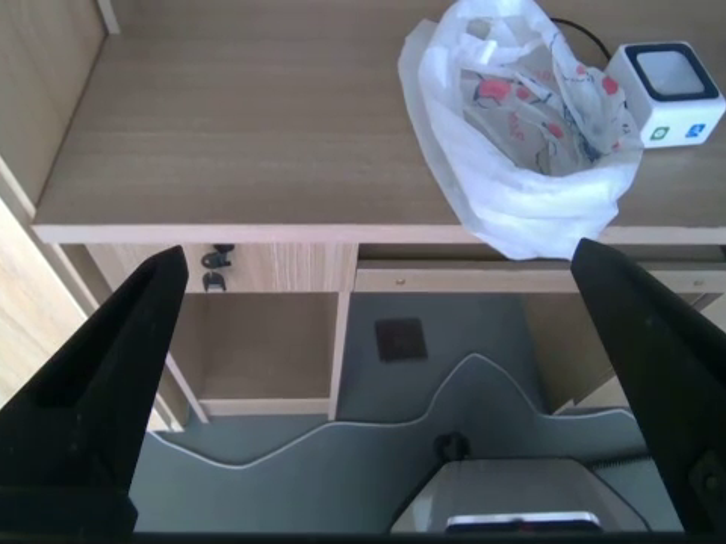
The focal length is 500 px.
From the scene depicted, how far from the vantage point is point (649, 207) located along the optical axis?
0.524 metres

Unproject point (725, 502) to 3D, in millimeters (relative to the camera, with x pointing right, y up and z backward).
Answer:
(58, -37, -84)

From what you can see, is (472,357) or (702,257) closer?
(702,257)

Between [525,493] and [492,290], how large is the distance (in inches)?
15.97

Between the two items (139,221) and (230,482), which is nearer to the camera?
(139,221)

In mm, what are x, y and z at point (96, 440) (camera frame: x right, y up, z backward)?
(-46, -29, -82)

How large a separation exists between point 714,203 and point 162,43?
647mm

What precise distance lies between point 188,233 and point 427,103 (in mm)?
253

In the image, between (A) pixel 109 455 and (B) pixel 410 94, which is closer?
(A) pixel 109 455

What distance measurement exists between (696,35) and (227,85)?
66.1 centimetres

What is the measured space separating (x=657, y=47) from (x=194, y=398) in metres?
0.838

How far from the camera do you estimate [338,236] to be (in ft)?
1.542

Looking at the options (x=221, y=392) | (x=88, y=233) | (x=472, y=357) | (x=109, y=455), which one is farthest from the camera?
(x=472, y=357)

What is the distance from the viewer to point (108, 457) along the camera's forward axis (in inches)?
3.41

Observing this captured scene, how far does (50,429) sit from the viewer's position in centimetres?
7.4

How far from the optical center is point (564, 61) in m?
0.567

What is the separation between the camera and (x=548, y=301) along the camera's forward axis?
109.7 cm

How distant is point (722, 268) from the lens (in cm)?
61.1

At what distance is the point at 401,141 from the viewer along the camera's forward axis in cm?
54.0

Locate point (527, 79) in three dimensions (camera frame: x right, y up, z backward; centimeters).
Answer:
(19.0, 22.4, -60.0)

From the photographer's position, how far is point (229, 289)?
0.546m

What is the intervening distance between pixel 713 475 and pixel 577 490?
2.889ft

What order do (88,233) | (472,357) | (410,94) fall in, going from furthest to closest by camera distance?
(472,357) → (410,94) → (88,233)
